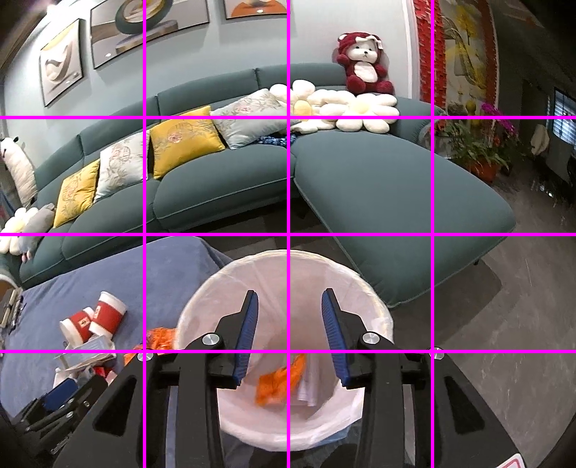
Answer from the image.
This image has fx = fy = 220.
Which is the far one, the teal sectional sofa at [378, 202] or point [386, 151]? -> Point [386, 151].
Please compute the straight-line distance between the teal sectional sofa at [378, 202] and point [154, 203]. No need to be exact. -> 0.93 meters.
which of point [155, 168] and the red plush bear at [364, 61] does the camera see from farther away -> The red plush bear at [364, 61].
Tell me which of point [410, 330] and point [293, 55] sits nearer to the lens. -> Point [410, 330].
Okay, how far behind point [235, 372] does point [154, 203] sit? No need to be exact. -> 0.83 meters.
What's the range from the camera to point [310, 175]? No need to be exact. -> 0.85 meters.
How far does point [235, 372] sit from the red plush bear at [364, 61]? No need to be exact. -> 2.00 meters.
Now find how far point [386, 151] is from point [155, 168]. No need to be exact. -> 1.22 meters.
